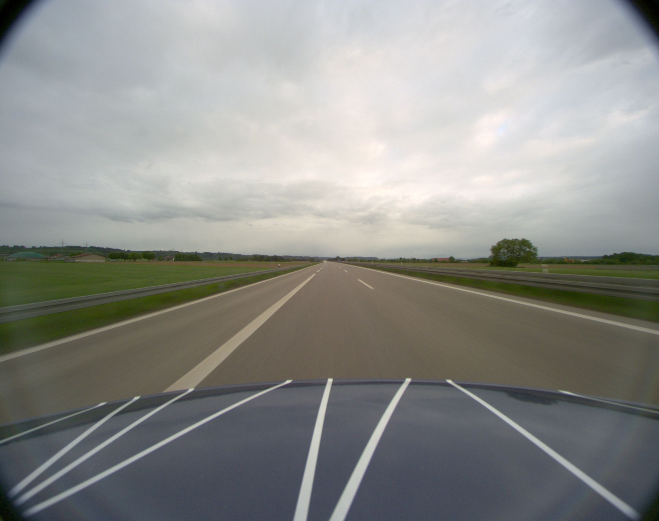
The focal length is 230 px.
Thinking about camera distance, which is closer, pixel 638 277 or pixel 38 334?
pixel 38 334

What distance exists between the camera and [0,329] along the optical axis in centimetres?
454

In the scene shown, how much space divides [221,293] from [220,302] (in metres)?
2.92

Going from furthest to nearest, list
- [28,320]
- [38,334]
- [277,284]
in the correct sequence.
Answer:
1. [277,284]
2. [38,334]
3. [28,320]

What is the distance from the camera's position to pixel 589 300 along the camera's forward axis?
7223 millimetres

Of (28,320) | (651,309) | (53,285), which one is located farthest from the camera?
(53,285)

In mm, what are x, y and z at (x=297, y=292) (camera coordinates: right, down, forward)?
(-1771, 1548, 12247)

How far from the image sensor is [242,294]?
1212cm

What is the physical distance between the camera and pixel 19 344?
4.92 metres

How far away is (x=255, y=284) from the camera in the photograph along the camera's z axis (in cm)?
1726

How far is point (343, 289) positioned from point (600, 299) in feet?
30.9

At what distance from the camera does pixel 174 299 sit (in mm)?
9634

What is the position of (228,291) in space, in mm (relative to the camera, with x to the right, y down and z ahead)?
(-6027, 1648, 13644)

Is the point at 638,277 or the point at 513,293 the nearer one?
the point at 513,293

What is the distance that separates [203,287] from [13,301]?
919 centimetres

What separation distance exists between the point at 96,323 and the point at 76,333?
0.65 metres

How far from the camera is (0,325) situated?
4.58 meters

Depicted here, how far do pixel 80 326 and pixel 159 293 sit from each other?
280 cm

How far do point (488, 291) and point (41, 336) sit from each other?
1503cm

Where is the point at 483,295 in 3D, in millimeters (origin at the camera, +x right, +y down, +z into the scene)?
(6474, 1382, 9824)

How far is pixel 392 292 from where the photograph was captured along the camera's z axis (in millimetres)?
11083

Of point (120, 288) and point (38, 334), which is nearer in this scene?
point (38, 334)

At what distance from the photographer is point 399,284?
14.9 meters
